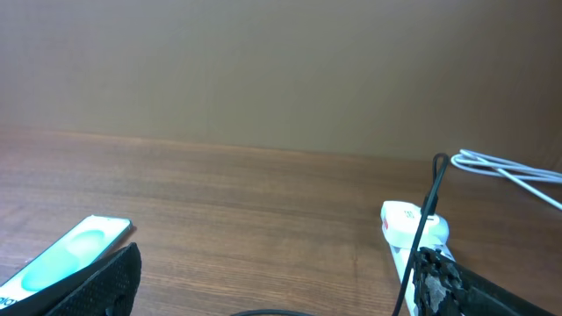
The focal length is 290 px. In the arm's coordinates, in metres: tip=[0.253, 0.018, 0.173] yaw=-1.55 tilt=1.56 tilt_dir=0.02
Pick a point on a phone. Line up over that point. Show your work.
Phone: pixel (98, 232)
Where the gripper would land: below the picture
Offset right in the picture ≈ -0.222 m
Offset up in the picture ≈ 0.216 m
Picture right, in the arm's axes = (cos(yaw), sin(yaw)) = (cos(-1.55), sin(-1.55)) = (0.021, -1.000)
Picture up, in the arm's axes = (-sin(yaw), cos(yaw)) = (1.000, 0.021)
Move = offset right · picture right + offset up · picture up = -0.222 · (0.021, -1.000) + 0.216 · (1.000, 0.021) = (0.211, 0.227) m
Target = tip + move = (0.253, 0.018) + (0.211, 0.227) = (0.464, 0.245) m
Length of the move = √(0.211² + 0.227²) = 0.310 m
Lined up to begin with (within 0.02 m)? 0.310 ≥ 0.02, so no
